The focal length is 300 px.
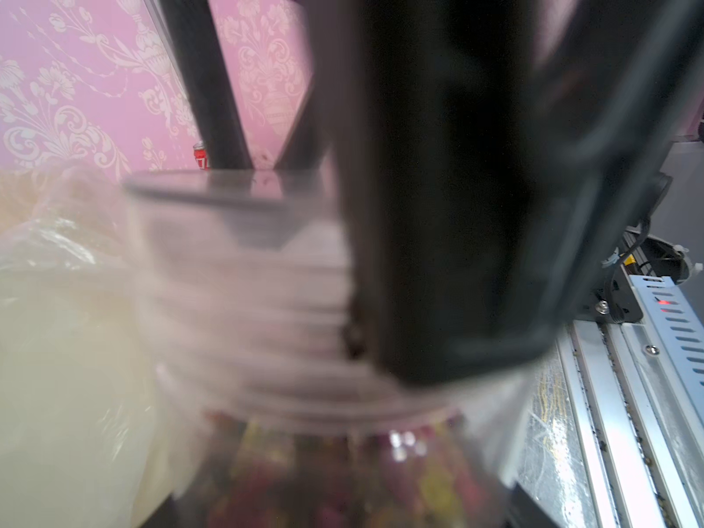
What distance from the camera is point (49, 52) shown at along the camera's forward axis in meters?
0.466

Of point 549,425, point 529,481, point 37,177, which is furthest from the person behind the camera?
point 549,425

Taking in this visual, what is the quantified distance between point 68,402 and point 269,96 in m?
0.735

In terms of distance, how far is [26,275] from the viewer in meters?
0.092

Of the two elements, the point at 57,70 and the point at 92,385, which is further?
the point at 57,70

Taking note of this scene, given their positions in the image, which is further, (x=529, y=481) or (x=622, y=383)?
(x=622, y=383)

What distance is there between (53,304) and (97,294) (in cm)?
1.2

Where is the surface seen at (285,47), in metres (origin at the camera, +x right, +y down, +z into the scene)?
(-0.141, -0.430, 0.618)

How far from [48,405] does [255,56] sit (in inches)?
28.95

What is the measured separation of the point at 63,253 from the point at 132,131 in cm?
66.1

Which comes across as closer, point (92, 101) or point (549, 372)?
point (549, 372)

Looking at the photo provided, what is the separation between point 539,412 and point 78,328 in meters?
0.340

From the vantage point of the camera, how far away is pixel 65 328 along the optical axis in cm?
9.9

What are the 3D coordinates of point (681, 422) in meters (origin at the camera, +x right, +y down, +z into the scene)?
(0.280, 0.126, 0.257)

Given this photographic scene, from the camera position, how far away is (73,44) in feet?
1.619

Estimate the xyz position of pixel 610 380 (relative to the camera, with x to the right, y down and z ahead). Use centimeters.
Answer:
(24.9, 10.5, 29.0)

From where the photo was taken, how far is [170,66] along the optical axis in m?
0.669

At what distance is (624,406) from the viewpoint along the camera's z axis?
27.4 centimetres

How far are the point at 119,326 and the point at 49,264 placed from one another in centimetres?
3.0

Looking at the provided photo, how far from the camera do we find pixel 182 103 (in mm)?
708

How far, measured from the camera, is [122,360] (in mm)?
115

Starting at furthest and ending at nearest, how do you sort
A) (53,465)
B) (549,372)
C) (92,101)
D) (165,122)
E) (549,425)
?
(165,122)
(92,101)
(549,372)
(549,425)
(53,465)

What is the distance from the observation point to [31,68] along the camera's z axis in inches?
17.60
